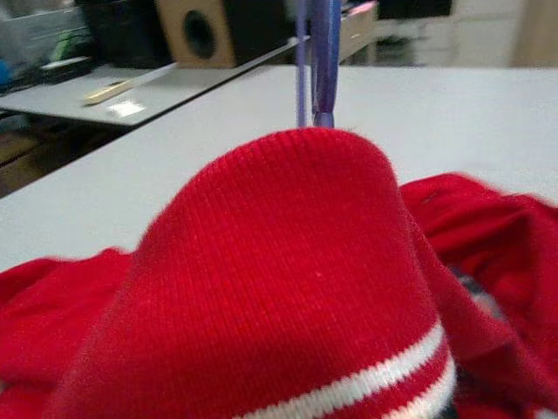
1. I want to know how far the point at column 29, row 328 is from the camera. (in metres) Round it. Tell me briefly.
The z-distance from the camera to the point at column 29, row 328 is 0.26 meters.
2. I want to know how far the point at column 417, row 236 is from the camera. (in metres) Round it. Tell me briefly.
The z-distance from the camera to the point at column 417, row 236 is 0.08 meters.
3. I want to know how far the point at column 465, row 239 is from the camera. (in metres) Round it. Tell me briefly.
The z-distance from the camera to the point at column 465, row 239 is 0.24 meters.
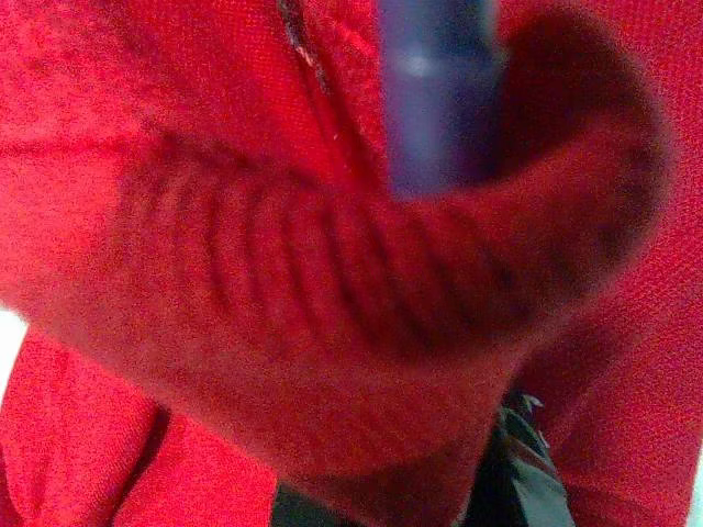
4. I want to know how far the point at column 437, row 282 is from the camera. (in metres) Round it. Tell me briefly.
The z-distance from the camera to the point at column 437, row 282 is 0.06 meters.
5. I want to know how far the point at column 511, row 208 is from the camera. (in metres) Round it. Tell me briefly.
The z-distance from the camera to the point at column 511, row 208 is 0.06 meters.
6. I want to know how far the point at column 664, row 490 is from the camera. (in metres) Round it. Tell me briefly.
The z-distance from the camera to the point at column 664, row 490 is 0.09 meters.
